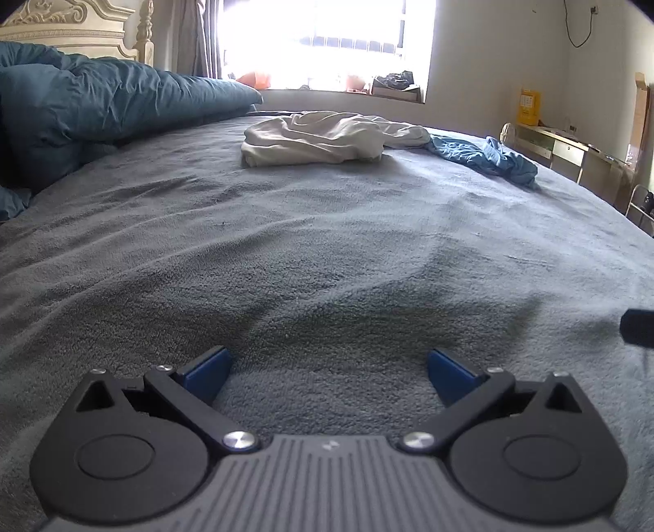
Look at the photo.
1. From this vantage point, how far off is the cream garment @ (314, 141) in centimeters?
48.1 cm
2. need distance the surface at (410, 29) to the cream garment @ (314, 141)
Use centimeters.
253.2 cm
3. Depth estimate for the surface at (85, 233), please. Use centimeters.
25.0 cm
4. How far does the surface at (113, 194) lie from the point of view of this shot in centimeters?
34.5 cm
5. Let me know the depth of the bed cover @ (327, 254). Use centimeters.
22.4 cm
6. What's the depth to the surface at (480, 268) in centimeters?
21.5 cm
7. Estimate the true distance between the surface at (250, 162) and the bed cover @ (327, 254). Use centimeters.
30.8 cm
8. What's the camera depth reading for the surface at (250, 162) in centimeters?
45.0 cm
